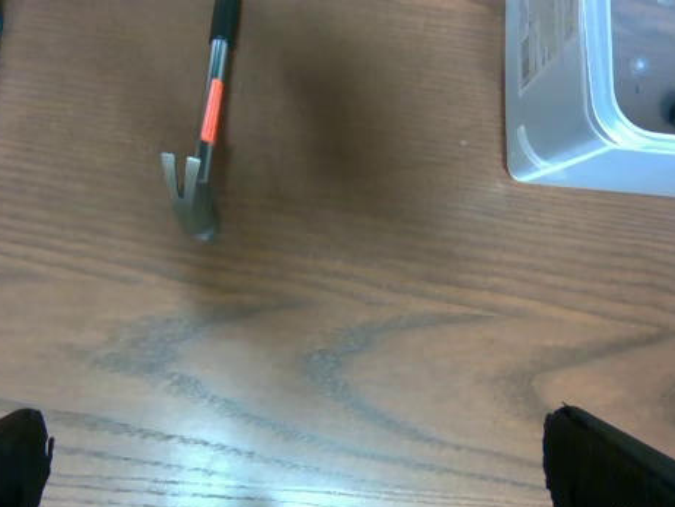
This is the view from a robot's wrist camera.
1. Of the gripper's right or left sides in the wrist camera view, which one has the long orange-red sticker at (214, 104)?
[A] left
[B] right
A
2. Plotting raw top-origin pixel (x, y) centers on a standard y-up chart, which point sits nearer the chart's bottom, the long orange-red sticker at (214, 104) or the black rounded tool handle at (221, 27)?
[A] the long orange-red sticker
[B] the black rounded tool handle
B
